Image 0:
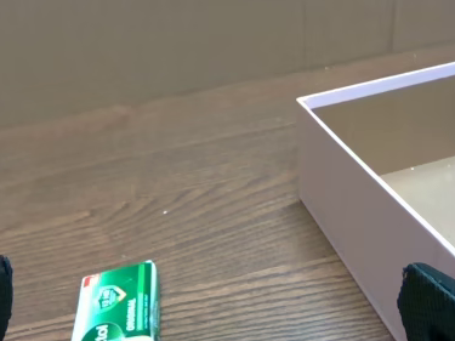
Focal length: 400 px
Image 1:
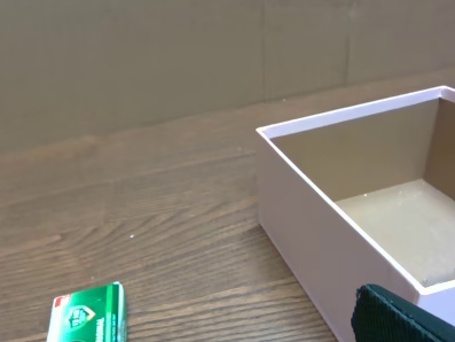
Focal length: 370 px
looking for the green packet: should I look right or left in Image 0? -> Left.
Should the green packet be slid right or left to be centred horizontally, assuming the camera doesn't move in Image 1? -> Right.
